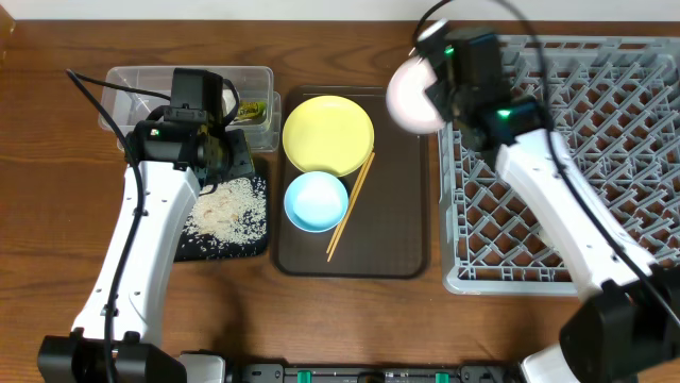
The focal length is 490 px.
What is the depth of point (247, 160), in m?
0.688
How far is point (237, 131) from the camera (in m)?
0.688
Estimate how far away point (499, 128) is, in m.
0.531
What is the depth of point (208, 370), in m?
0.644
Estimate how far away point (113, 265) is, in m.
0.438
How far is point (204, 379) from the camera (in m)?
0.629
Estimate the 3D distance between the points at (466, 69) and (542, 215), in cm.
19.5
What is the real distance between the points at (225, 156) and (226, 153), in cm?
0.7
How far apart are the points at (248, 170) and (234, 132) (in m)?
0.058
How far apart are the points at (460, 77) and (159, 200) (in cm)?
37.3
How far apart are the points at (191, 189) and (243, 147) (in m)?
0.194
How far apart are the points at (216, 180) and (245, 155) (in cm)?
5.5
